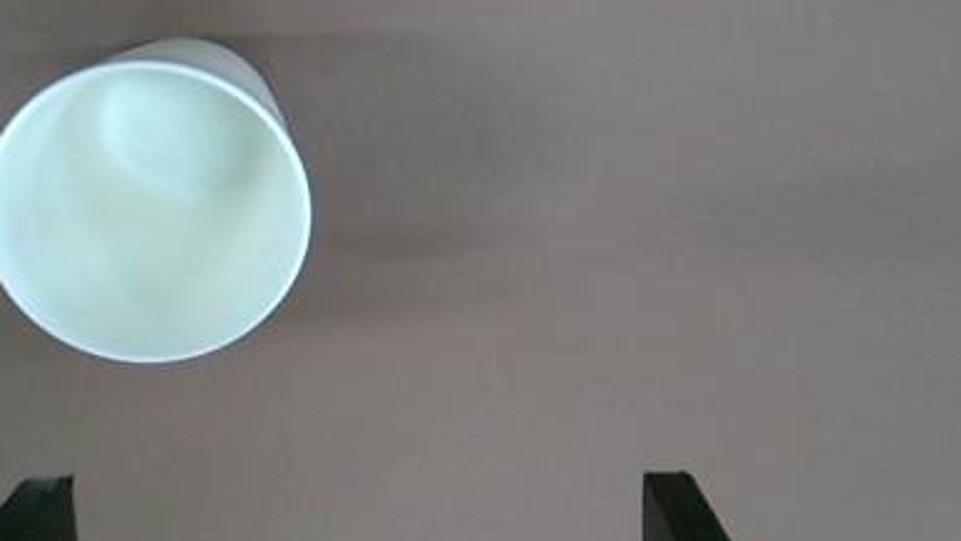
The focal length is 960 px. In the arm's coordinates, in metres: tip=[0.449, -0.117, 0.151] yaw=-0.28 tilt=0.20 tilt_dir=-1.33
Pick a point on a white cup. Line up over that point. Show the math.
White cup: at (145, 187)
Where the gripper would land: (335, 188)
Offset right in the picture ≈ -0.059 m
Offset up in the picture ≈ 0.008 m
Picture right, in the arm's axes = (cos(yaw), sin(yaw)) = (cos(-0.28), sin(-0.28)) = (0.961, -0.276)
Picture up, in the arm's axes = (-sin(yaw), cos(yaw)) = (0.276, 0.961)
Move = offset right * picture right + offset up * picture up = -0.059 * (0.961, -0.276) + 0.008 * (0.276, 0.961) = (-0.054, 0.024) m
Goal = tip + move = (0.449, -0.117) + (-0.054, 0.024) = (0.395, -0.093) m
Distance to move = sqrt((-0.054)^2 + 0.024^2) = 0.059 m
Lined up already (within 0.02 m)? 0.059 >= 0.02, so no
